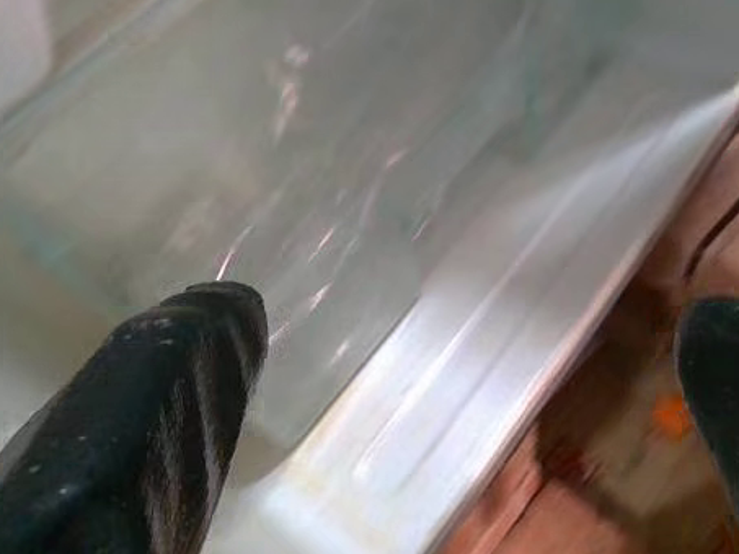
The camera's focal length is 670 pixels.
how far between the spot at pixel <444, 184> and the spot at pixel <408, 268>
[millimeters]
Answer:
46 mm.
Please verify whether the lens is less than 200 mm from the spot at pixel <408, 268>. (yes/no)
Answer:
No.
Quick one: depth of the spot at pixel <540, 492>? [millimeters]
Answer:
458 mm.
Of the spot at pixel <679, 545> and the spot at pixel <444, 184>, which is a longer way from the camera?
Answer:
The spot at pixel <679, 545>.
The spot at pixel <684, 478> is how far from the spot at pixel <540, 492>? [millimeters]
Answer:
129 mm.
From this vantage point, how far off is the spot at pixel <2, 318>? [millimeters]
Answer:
178 mm.
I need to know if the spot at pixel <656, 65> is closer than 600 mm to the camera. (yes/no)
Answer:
Yes.
